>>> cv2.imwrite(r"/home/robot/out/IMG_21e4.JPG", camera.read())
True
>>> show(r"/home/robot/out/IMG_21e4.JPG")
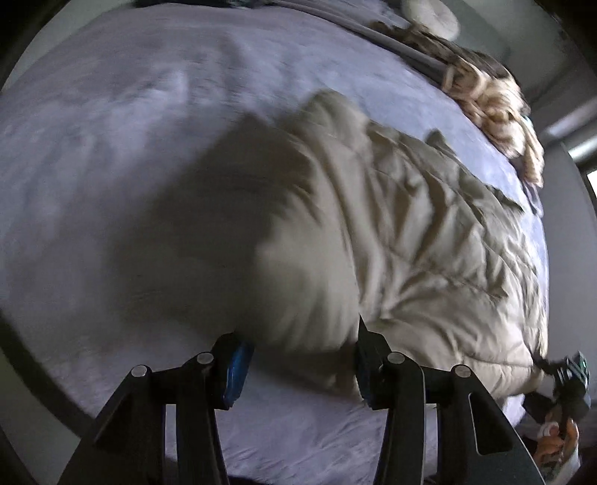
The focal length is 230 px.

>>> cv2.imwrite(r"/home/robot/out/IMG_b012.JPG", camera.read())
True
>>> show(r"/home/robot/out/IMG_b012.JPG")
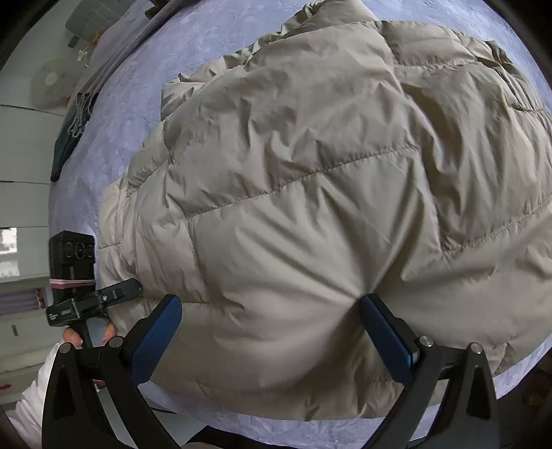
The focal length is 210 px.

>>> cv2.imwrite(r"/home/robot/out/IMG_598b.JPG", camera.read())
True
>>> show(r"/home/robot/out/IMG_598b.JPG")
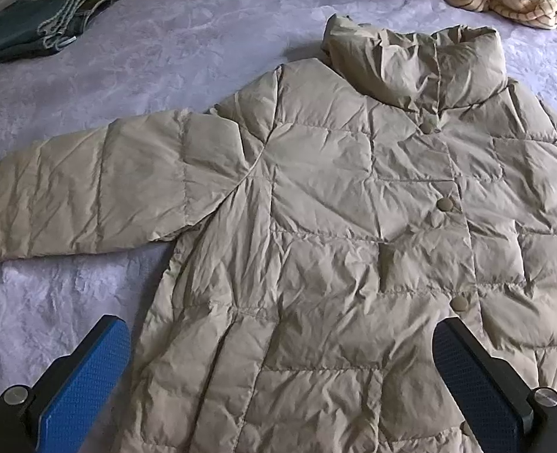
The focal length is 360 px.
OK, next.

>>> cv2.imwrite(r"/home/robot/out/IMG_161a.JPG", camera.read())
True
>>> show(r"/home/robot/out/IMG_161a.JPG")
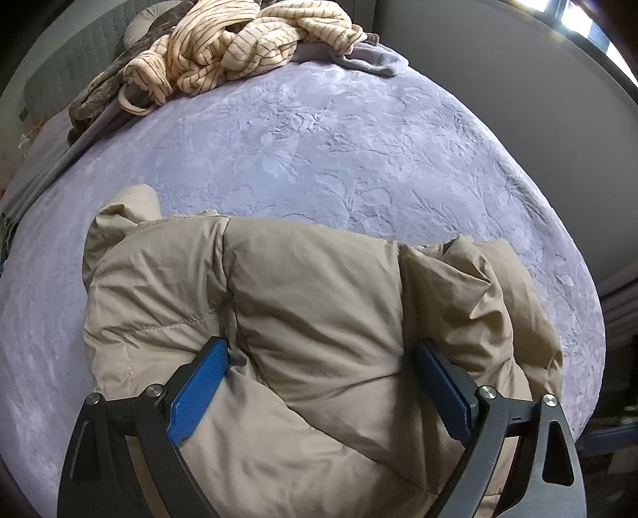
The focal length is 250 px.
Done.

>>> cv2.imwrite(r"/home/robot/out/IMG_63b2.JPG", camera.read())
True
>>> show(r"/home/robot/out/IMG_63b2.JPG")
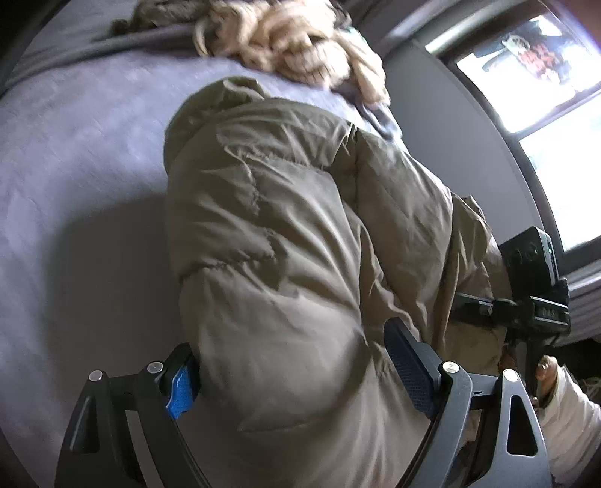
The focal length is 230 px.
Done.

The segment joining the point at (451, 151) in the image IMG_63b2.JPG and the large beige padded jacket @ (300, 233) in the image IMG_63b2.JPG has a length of 46.0 inches.
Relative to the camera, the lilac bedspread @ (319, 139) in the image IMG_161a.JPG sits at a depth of 10.3 inches.
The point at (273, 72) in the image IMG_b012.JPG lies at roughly 4.0 inches from the camera.
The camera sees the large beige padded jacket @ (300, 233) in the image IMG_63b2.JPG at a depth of 3.4 inches.
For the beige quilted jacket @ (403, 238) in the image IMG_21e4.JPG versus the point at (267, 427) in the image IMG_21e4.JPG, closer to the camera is the point at (267, 427) in the image IMG_21e4.JPG.
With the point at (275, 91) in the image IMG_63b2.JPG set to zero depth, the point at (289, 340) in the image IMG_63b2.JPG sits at -12.7 inches.
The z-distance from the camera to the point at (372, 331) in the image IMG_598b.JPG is 10.0 inches.
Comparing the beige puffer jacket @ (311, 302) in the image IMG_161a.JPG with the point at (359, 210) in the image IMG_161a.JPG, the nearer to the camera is the beige puffer jacket @ (311, 302) in the image IMG_161a.JPG.
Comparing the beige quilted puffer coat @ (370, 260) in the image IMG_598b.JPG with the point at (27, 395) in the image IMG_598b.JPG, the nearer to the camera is the point at (27, 395) in the image IMG_598b.JPG.
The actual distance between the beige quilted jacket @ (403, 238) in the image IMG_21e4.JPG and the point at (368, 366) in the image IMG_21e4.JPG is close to 4.8 inches.
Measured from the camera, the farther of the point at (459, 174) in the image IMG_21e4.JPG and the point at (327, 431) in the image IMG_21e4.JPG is the point at (459, 174) in the image IMG_21e4.JPG.
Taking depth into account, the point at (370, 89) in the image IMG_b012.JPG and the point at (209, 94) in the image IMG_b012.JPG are 4.3 inches apart.
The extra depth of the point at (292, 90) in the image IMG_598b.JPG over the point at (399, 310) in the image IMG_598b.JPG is 4.3 inches.
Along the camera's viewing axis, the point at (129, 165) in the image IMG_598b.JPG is 14.1 inches out.
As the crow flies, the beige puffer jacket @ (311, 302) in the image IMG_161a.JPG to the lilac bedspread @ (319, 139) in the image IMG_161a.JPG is 9.1 inches.
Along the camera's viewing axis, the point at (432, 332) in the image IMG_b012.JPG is 3.0 inches out.
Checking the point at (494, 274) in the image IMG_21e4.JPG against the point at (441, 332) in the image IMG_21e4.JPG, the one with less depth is the point at (441, 332) in the image IMG_21e4.JPG.
